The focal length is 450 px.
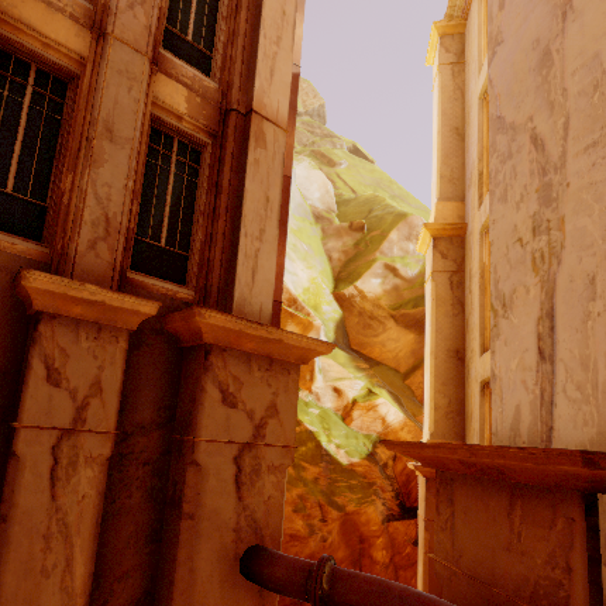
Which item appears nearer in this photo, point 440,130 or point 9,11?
point 9,11

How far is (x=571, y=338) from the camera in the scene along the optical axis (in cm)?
466

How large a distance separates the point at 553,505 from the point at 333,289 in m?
17.7

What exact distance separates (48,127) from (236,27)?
165 inches

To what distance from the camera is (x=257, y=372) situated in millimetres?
6976

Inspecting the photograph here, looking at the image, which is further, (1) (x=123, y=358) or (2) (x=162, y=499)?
(2) (x=162, y=499)

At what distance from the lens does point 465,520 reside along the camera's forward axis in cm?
541

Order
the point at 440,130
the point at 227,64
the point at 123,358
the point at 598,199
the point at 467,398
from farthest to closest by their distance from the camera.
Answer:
1. the point at 440,130
2. the point at 467,398
3. the point at 227,64
4. the point at 123,358
5. the point at 598,199

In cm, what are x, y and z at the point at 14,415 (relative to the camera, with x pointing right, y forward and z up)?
(-347, 495, -135)

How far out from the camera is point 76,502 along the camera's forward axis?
498cm

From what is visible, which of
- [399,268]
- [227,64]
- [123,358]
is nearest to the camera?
[123,358]

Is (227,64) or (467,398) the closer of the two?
(227,64)

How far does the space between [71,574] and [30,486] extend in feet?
3.86

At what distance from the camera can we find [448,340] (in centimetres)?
1302

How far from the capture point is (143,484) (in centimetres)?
595

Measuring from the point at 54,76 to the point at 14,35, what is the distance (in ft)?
2.03

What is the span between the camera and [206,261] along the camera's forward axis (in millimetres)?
7355

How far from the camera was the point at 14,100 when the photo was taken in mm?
6046

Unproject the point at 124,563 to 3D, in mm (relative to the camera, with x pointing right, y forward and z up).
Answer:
(-2431, 5560, -3553)

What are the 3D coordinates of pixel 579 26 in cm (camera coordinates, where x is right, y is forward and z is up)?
(280, 538, 280)

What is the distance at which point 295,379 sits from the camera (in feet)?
24.7

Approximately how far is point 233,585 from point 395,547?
9449mm

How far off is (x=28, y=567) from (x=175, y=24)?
28.4 feet
